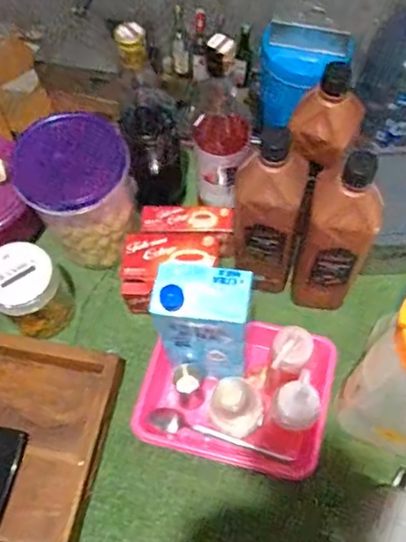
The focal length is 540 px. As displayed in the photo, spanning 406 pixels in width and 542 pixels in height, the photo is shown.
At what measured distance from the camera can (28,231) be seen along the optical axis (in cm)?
73.9

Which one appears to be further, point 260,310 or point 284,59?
point 284,59

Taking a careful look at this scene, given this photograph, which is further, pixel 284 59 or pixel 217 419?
pixel 284 59

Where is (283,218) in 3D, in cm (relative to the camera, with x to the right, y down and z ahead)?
(8.6, -5.4, 57.7)

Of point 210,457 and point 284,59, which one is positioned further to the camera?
point 284,59

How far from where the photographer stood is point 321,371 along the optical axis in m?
0.646

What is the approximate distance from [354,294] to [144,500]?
373 millimetres

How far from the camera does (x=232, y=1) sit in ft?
5.629

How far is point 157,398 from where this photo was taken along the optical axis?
0.655 m

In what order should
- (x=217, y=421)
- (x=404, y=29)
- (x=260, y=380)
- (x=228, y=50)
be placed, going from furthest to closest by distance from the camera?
(x=404, y=29), (x=260, y=380), (x=217, y=421), (x=228, y=50)

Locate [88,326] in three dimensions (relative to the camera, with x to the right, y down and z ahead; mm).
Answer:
(-155, 77, 730)

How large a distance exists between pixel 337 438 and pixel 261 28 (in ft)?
4.870

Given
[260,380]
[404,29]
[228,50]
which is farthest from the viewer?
[404,29]

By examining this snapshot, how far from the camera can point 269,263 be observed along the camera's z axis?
0.661 meters

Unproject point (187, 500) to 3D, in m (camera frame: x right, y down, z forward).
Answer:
(-0.018, 0.271, 0.610)

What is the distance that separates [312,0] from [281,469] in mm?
1447

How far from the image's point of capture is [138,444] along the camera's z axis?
0.642 m

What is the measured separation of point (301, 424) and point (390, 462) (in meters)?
0.170

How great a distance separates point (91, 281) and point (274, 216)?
30.0 centimetres

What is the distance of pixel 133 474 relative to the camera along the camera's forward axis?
0.629 metres

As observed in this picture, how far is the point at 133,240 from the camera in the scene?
2.334 ft

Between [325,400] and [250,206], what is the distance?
0.257 metres

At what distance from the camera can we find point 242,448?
62.9 centimetres
